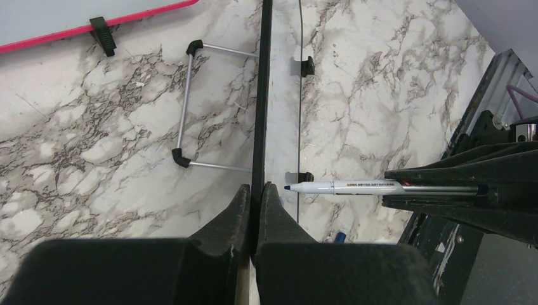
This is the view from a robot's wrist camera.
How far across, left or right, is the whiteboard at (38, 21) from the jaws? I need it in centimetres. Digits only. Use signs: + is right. -20.6
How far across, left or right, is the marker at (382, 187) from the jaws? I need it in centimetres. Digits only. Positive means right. 8.6
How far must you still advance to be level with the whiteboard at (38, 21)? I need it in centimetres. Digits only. 17.5
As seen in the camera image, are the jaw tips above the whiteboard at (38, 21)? no
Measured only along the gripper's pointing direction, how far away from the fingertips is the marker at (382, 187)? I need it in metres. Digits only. 0.026
